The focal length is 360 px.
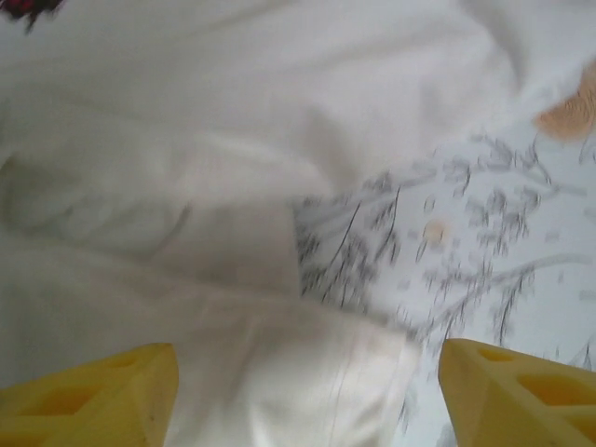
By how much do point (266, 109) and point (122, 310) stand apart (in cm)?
10.9

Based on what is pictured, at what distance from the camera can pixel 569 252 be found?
0.560ft

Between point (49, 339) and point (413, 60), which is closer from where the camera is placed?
point (49, 339)

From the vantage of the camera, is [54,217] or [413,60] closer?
[54,217]

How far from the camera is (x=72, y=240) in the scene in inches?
6.13

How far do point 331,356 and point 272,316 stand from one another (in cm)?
3.1

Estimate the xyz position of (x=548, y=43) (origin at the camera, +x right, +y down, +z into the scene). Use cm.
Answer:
(12.7, -9.3, 18.4)

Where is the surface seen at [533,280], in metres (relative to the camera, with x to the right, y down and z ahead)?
(0.108, 0.026, 0.168)

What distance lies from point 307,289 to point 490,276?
0.279ft

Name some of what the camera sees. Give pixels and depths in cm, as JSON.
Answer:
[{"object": "pale cloth", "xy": [234, 186], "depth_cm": 16.5}]

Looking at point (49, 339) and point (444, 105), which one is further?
point (444, 105)

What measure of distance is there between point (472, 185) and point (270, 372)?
126mm

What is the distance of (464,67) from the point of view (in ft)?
0.589

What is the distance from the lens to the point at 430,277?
16.5 centimetres

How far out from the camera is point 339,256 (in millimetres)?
164

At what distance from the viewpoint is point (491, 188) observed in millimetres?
172

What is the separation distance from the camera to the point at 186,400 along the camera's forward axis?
14.8 centimetres

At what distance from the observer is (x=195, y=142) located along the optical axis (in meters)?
0.166
